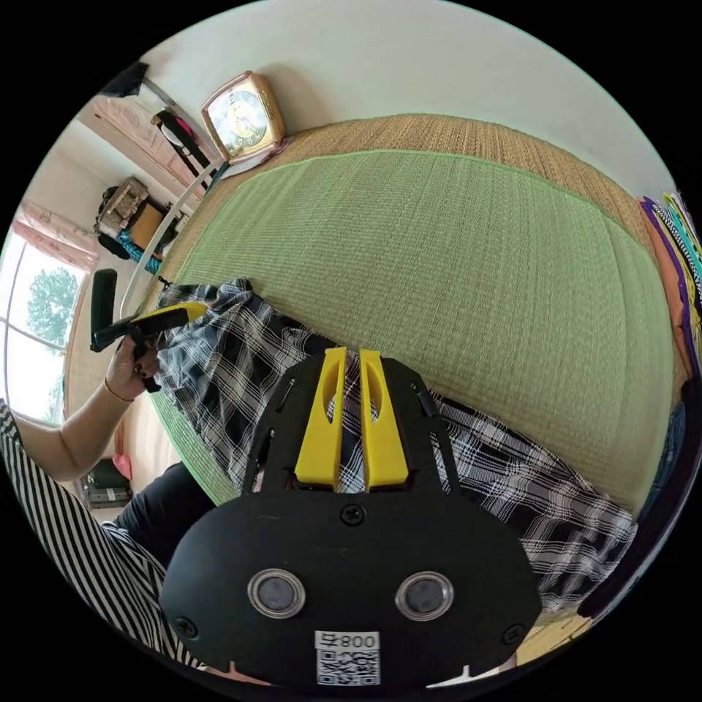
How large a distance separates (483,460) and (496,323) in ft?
0.459

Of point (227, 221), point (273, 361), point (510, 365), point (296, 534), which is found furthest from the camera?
point (227, 221)

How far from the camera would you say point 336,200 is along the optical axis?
29.4cm

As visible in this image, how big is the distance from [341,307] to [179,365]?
1.122 feet

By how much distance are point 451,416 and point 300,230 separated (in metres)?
0.350

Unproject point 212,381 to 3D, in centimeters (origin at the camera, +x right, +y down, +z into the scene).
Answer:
(-21.6, 3.7, 26.6)

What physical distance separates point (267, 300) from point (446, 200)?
1.013 feet

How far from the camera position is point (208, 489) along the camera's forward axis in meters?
0.237

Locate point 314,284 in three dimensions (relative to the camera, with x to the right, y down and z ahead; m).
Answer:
(-0.058, -0.098, 0.269)

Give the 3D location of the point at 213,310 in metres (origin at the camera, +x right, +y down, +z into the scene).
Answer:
(-0.245, -0.079, 0.302)

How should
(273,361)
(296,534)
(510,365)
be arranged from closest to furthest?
(296,534), (510,365), (273,361)

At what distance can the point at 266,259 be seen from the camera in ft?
1.034

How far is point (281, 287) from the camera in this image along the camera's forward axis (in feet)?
0.942

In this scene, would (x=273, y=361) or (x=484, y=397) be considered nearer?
(x=484, y=397)

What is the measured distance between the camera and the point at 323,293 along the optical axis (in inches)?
10.27

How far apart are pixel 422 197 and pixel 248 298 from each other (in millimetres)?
308

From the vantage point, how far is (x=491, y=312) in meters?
0.193

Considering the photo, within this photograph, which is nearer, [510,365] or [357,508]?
[357,508]

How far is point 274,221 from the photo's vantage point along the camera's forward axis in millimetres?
338

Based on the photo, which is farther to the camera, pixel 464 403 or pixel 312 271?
pixel 312 271

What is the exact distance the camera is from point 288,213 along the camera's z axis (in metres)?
0.331

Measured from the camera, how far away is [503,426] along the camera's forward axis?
0.163 m

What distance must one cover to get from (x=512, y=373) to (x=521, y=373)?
11 mm
